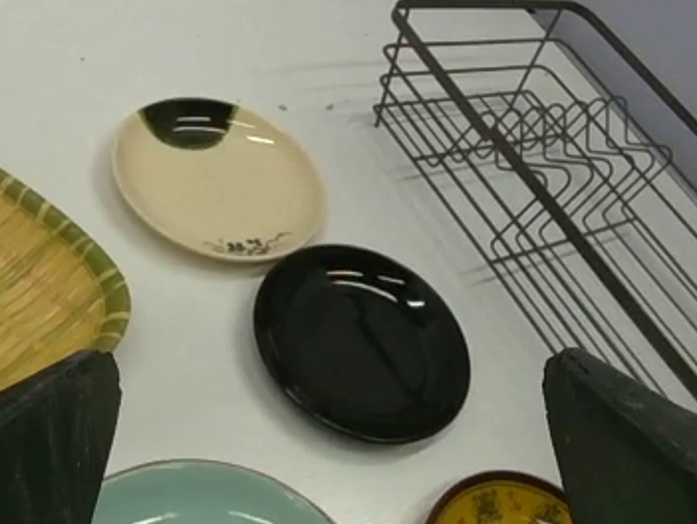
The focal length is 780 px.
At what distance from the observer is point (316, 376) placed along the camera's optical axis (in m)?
0.477

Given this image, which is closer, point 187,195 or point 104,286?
point 104,286

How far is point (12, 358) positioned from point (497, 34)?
66.2 centimetres

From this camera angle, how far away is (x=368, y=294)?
21.16 inches

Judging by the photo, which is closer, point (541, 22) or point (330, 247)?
point (330, 247)

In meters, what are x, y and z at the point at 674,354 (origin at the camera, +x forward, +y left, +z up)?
(0.455, -0.193, -0.055)

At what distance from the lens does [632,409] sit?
0.107m

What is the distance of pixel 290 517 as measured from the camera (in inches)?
15.81

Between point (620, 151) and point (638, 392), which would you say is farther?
point (620, 151)

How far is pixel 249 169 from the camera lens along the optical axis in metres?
0.573

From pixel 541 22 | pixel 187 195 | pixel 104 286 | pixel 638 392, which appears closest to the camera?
pixel 638 392

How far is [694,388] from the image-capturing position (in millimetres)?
449

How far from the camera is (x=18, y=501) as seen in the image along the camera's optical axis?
0.355ft

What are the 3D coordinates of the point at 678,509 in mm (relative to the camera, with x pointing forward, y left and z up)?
(90, -39, -29)

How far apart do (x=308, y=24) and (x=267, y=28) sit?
5.0 cm

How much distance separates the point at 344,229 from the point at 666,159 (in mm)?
491

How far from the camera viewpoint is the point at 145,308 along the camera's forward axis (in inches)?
18.36

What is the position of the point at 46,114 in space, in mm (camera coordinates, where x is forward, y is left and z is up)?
(533, 206, 101)

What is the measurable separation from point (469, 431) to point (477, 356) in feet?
0.213

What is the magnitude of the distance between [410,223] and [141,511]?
317 millimetres

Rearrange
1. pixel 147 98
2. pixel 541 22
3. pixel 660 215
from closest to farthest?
1. pixel 147 98
2. pixel 660 215
3. pixel 541 22

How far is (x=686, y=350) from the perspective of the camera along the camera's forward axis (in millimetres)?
650

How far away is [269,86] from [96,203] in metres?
0.207
